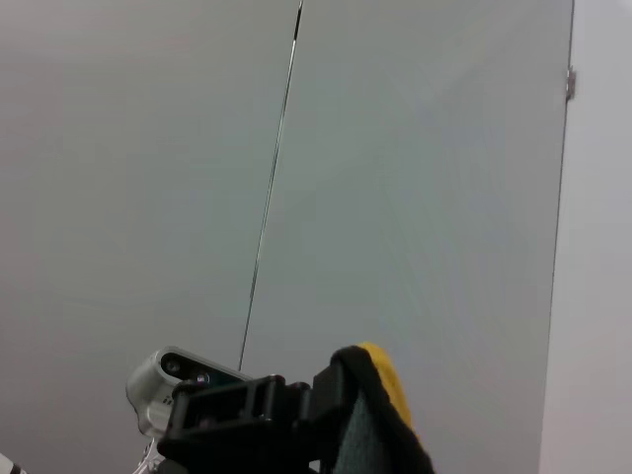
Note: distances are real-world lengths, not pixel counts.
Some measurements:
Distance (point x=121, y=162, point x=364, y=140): 325 millimeters.
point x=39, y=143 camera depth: 719 millimeters.
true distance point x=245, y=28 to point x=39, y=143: 305 millimeters.
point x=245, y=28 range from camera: 815 millimeters.
